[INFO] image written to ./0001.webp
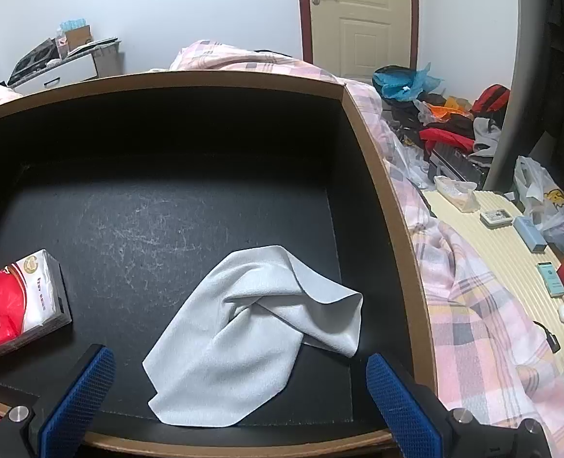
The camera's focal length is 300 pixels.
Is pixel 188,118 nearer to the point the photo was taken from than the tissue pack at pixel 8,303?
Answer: no
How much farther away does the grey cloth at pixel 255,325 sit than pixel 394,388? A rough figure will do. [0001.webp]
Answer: 9 centimeters
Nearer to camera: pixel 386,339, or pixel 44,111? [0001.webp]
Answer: pixel 386,339
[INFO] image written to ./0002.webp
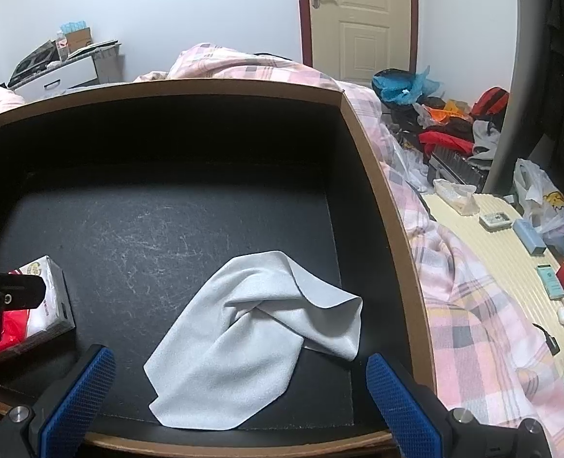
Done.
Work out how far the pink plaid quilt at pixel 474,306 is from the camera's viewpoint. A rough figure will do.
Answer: 18 centimeters
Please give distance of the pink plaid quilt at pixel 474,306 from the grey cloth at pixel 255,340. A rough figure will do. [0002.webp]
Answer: 16 centimeters
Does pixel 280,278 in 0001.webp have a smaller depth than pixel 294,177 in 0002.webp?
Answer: yes
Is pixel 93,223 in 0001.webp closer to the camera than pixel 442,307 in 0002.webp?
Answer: no
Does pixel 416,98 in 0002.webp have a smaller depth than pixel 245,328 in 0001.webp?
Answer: no
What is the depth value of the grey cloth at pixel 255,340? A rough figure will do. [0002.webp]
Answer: 17 centimeters
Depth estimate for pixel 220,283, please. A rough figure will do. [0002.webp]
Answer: 18 centimeters
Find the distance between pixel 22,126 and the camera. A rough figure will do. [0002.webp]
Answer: 19 centimeters
